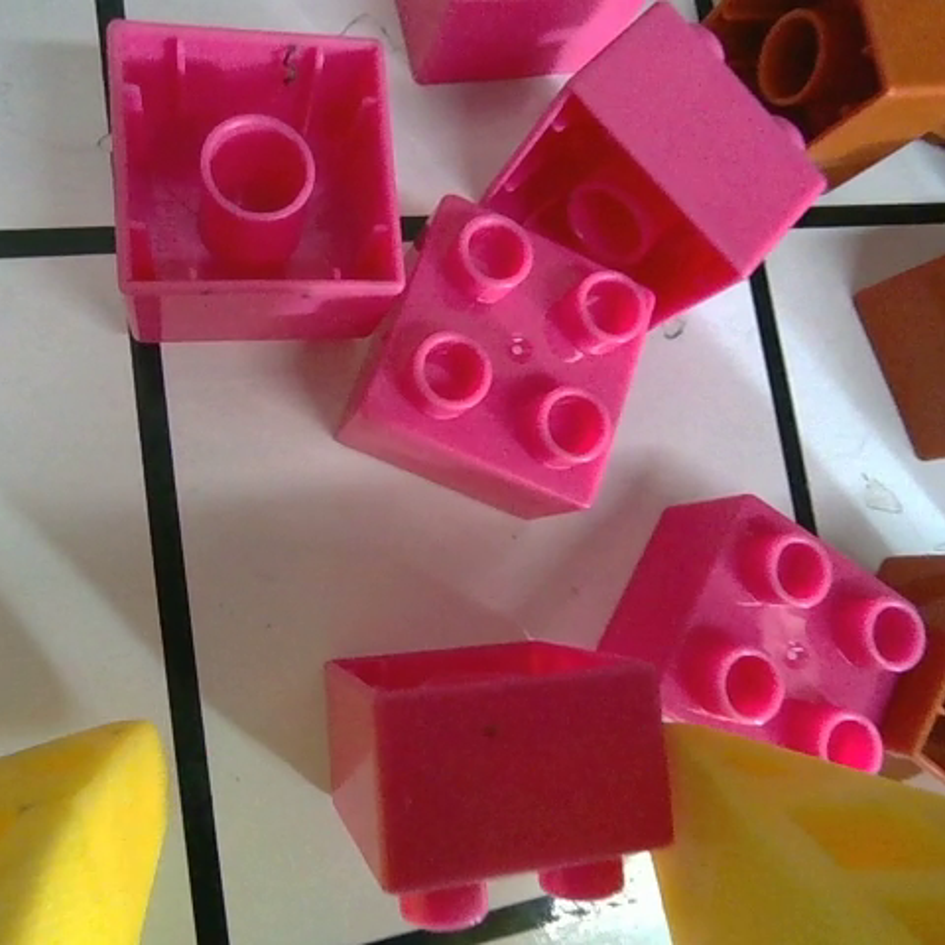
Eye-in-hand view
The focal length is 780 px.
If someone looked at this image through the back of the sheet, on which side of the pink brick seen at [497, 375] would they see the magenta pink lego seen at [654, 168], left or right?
Left

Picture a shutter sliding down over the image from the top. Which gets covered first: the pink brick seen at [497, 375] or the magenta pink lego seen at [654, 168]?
The magenta pink lego

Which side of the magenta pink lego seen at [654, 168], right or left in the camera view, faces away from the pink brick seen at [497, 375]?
Right

